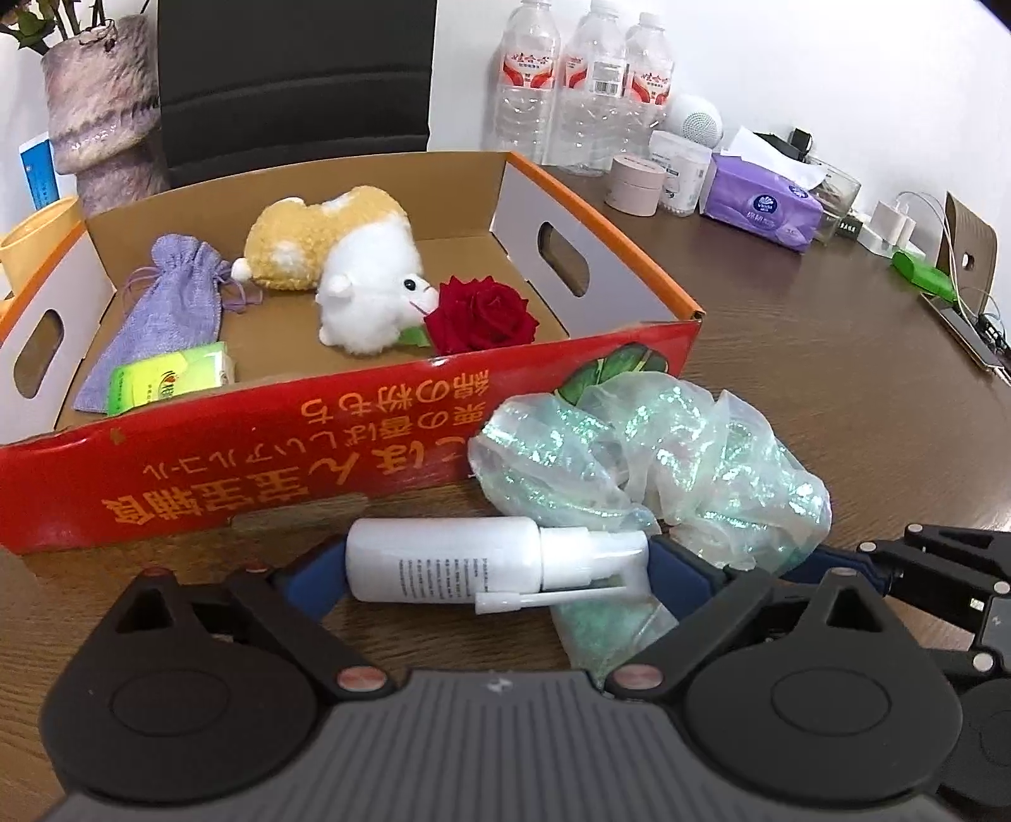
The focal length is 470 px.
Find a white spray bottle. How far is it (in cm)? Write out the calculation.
Pixel: (468, 563)
Edges: (496, 516), (496, 612)
Size in the image = 612 - 516 = 96 px
Actual size ~ 2.8 cm
Depth = focal length * actual size / size in the image = 470 * 2.8 / 96 = 13.7 cm
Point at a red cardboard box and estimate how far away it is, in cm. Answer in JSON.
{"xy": [316, 468], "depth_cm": 15.5}
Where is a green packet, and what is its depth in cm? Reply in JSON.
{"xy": [168, 380], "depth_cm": 17.7}
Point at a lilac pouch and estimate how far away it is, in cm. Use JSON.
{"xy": [165, 304], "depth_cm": 21.2}
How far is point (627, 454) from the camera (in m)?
0.146
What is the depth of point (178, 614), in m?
0.067
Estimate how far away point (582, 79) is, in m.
0.411
